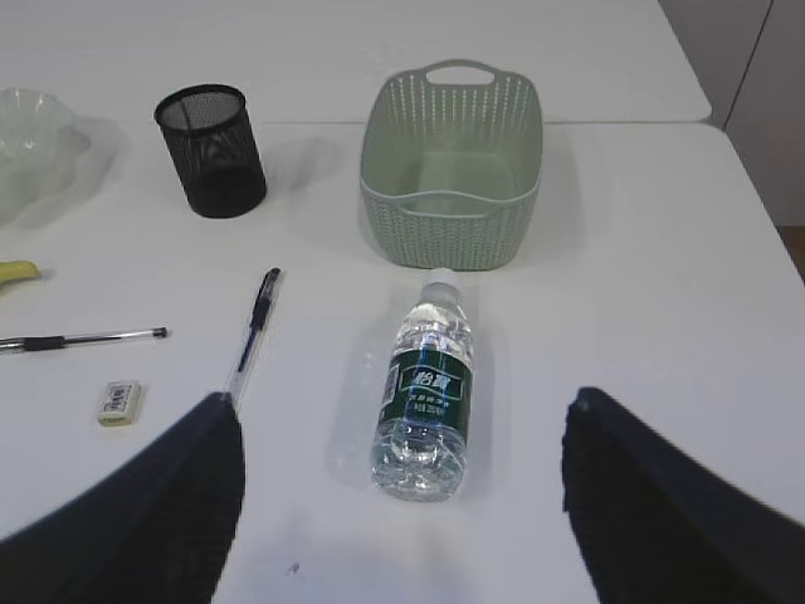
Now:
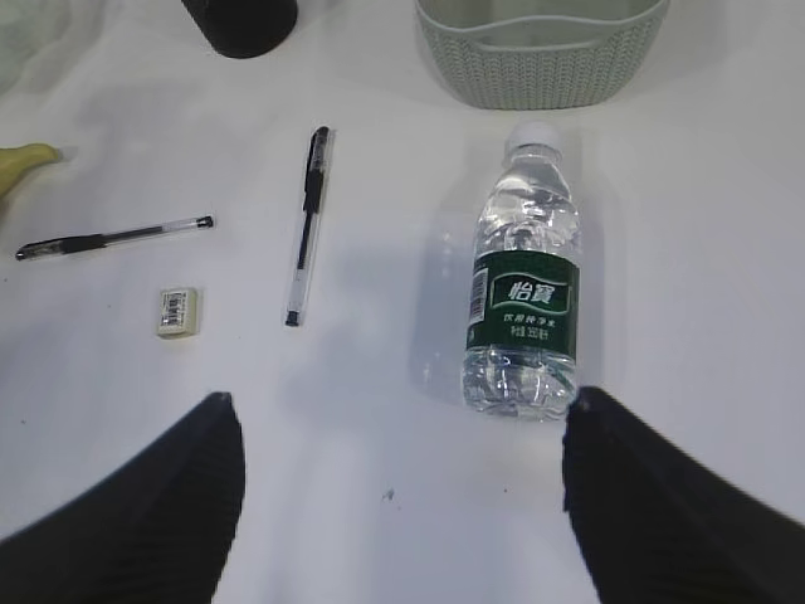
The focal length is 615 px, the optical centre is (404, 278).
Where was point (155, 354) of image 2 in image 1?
[90, 439]
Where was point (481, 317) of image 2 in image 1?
[391, 400]
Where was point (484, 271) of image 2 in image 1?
[396, 366]
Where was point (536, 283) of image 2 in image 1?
[436, 374]
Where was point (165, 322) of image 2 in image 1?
[107, 409]
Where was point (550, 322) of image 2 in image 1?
[446, 403]
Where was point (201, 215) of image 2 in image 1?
[157, 326]
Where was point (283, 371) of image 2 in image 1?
hidden
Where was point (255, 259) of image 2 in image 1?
[200, 364]
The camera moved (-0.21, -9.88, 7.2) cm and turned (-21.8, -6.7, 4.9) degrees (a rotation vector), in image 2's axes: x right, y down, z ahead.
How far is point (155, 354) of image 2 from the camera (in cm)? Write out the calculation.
Same point in image 1: (90, 439)
Lens distortion: small
Corrected for the turn = (90, 439) rotated by (21.8, 6.7, -4.9) degrees = (188, 220)
Shift in y = 220 − 354 = -134 px
Pixels from centre = 220 − 278 = -58 px
Depth = (focal length × move down − pixels from centre × move ahead) / shift = (615 × (-9.88) − (-58) × 7.2) / (-134) = (-6076.2 − (-417.6)) / (-134) = -5658.6 / (-134) = 42.2 cm
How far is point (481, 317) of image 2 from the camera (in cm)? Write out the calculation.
Same point in image 1: (391, 400)
Lens distortion: small
Corrected for the turn = (391, 400) rotated by (21.8, 6.7, -4.9) degrees = (464, 161)
Shift in y = 161 − 317 = -156 px
Pixels from centre = 161 − 278 = -117 px
Depth = (focal length × move down − pixels from centre × move ahead) / shift = (615 × (-9.88) − (-117) × 7.2) / (-156) = (-6076.2 − (-842.4)) / (-156) = -5233.8 / (-156) = 33.6 cm
